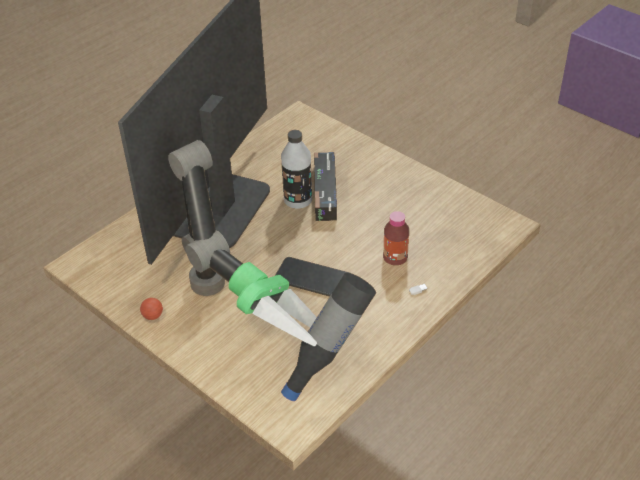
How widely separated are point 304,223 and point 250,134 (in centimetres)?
33.9

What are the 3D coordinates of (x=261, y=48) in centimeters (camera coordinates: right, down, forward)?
(-12.6, -41.2, 196.7)

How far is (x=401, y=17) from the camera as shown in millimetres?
3813

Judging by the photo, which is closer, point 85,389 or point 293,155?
point 293,155

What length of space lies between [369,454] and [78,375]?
0.823m

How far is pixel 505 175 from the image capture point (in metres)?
3.060

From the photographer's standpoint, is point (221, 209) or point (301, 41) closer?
point (221, 209)

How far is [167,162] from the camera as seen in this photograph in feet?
5.529

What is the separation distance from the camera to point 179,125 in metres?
1.694

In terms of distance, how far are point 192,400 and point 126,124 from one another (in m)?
1.094

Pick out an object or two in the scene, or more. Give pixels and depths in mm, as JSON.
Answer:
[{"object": "bottle", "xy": [396, 239], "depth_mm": 1782}]

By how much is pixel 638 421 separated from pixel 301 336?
1.262 meters

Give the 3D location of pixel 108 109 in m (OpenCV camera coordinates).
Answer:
(-0.782, -0.483, 3.379)

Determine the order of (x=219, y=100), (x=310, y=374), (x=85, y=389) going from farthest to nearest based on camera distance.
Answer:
(x=85, y=389) > (x=219, y=100) > (x=310, y=374)

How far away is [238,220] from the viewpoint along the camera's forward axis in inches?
75.73

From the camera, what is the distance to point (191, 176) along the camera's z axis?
1557 mm

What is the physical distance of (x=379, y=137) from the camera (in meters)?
3.224

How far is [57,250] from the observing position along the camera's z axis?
111.83 inches
